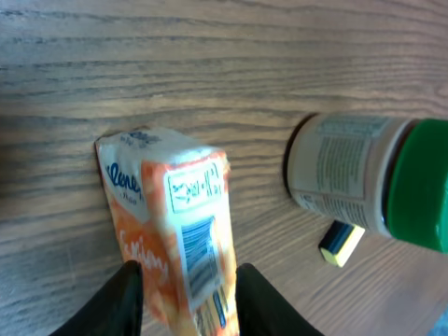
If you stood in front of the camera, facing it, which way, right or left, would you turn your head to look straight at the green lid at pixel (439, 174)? left
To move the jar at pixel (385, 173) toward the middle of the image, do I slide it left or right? left
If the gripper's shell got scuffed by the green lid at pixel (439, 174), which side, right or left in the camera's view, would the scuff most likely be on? right
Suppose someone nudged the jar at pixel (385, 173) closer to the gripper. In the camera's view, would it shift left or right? left
